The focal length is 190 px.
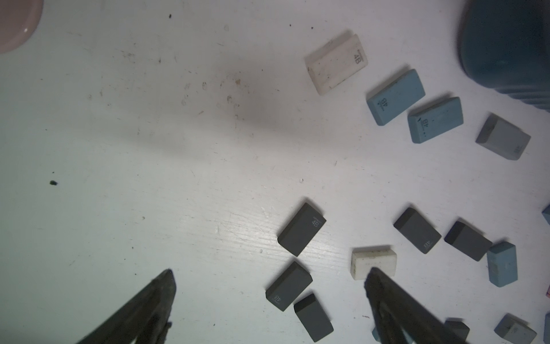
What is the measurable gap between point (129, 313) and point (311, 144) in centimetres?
15.5

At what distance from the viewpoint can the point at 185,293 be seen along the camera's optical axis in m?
0.191

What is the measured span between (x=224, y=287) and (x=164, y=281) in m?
0.126

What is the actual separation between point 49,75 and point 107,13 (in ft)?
0.204

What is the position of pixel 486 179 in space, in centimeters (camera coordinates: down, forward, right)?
(0.9, 20.2, 22.5)

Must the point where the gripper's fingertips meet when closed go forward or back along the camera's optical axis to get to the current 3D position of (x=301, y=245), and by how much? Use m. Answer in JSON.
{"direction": "forward", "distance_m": 0.088}

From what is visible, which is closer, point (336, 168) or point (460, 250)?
point (336, 168)

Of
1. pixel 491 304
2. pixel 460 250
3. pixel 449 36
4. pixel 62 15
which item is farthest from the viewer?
pixel 491 304

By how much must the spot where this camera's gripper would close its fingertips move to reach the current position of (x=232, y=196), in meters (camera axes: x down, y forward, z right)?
(-0.028, 0.082, -0.036)

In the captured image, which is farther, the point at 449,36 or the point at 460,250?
the point at 460,250

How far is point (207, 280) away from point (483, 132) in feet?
0.993

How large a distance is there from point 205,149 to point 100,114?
0.276 ft

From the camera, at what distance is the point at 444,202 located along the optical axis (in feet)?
0.663

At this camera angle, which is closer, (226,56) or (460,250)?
(226,56)

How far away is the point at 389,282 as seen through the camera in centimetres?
8.1

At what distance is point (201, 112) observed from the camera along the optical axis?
16.1 cm

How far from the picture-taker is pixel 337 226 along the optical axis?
0.639ft

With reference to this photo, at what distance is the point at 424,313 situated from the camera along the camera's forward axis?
0.066 m

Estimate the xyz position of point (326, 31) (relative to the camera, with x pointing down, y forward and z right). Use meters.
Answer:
(-0.107, 0.160, 0.045)

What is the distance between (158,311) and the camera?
0.268 feet

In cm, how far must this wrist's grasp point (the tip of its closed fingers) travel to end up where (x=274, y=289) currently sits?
11.5

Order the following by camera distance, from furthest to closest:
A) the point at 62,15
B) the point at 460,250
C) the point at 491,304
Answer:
the point at 491,304
the point at 460,250
the point at 62,15

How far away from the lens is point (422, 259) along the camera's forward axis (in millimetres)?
213

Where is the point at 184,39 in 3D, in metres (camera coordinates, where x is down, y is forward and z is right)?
(-0.095, 0.150, -0.068)

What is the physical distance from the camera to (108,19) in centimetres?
14.3

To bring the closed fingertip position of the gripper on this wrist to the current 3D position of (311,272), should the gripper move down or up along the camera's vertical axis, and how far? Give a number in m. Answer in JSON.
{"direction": "down", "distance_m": 0.050}

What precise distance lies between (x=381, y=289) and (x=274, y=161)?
11.7 cm
